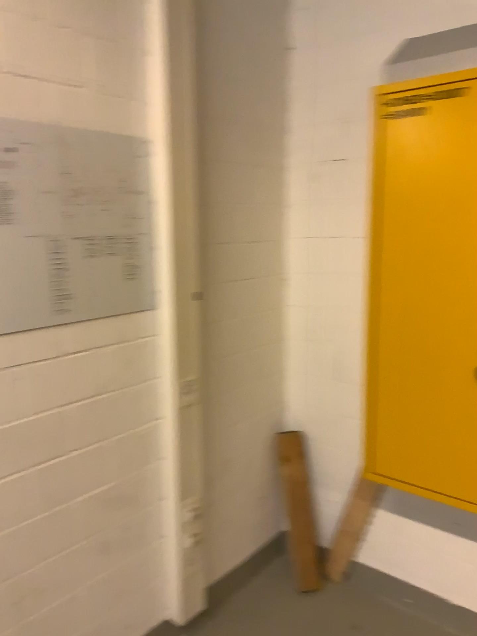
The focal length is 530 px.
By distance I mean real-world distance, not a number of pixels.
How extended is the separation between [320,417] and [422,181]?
1.11 meters

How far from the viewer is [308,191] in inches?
84.7

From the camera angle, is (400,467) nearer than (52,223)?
No

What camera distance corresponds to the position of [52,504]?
1578 millimetres

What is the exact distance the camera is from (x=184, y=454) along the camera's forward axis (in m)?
2.02

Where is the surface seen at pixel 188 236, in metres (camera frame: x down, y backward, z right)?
(-0.28, -1.95, -0.18)

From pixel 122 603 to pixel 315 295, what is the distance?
4.44 feet

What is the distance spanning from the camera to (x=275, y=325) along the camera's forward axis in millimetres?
2348

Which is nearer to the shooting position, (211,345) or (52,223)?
(52,223)

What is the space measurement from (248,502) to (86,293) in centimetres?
134

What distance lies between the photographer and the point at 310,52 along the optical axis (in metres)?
2.06

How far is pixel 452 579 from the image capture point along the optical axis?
78.7 inches

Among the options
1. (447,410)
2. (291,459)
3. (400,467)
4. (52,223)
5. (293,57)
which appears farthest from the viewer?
(291,459)

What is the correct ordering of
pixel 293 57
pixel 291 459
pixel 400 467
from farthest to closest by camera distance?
pixel 291 459, pixel 293 57, pixel 400 467

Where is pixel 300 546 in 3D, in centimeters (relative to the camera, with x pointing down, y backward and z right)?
(103, -232, 28)

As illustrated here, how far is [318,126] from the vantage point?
2.08 metres

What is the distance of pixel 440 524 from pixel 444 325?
871 millimetres

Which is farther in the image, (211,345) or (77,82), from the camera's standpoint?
(211,345)

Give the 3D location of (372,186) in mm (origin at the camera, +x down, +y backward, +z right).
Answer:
(-389, -1655, 422)

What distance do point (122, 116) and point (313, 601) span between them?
6.62 feet

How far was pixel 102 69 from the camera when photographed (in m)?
1.57

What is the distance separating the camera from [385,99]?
160cm

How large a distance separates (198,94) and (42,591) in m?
1.73
